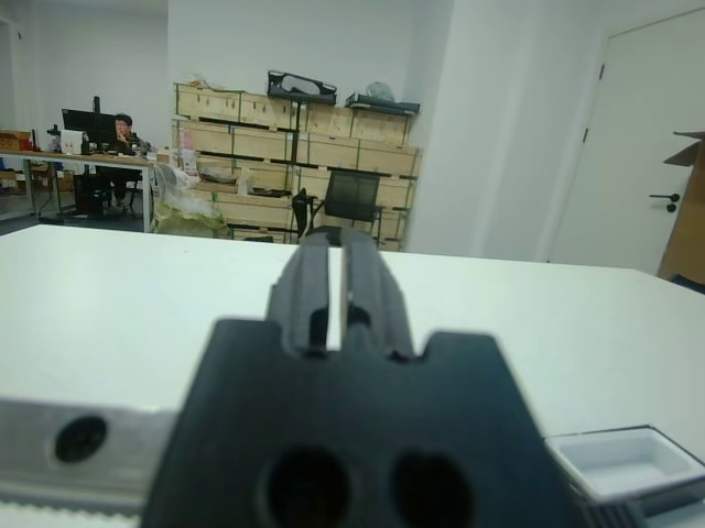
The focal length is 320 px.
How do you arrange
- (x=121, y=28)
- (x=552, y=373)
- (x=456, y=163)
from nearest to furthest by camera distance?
(x=552, y=373) → (x=456, y=163) → (x=121, y=28)

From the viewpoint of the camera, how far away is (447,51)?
2.338 metres

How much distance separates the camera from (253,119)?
2.719 metres

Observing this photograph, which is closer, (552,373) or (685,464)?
(685,464)

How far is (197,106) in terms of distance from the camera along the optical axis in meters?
2.662

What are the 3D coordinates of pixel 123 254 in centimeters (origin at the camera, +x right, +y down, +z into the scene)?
(-35.6, -1.9, 55.3)

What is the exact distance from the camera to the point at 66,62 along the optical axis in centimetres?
349.5

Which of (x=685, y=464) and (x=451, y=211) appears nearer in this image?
(x=685, y=464)

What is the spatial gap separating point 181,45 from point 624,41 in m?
3.390

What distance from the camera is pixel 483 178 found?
8.541 feet

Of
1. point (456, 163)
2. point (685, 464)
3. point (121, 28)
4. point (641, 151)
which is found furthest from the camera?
point (121, 28)

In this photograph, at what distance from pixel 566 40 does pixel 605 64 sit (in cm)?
33.5

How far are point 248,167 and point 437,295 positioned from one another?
255.3 cm

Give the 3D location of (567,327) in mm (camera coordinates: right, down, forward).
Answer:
(317, 84, 438)

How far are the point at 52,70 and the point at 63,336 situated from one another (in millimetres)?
4850

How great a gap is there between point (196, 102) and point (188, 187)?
3.021ft

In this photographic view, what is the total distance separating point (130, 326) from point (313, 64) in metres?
3.282

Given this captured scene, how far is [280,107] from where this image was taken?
2719 millimetres

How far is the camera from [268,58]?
295.3cm

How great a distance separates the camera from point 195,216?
2014mm

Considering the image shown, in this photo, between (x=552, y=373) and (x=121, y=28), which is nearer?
(x=552, y=373)

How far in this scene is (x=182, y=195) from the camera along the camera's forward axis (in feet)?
6.870

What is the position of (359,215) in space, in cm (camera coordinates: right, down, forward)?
(20.5, -39.1, 250.5)
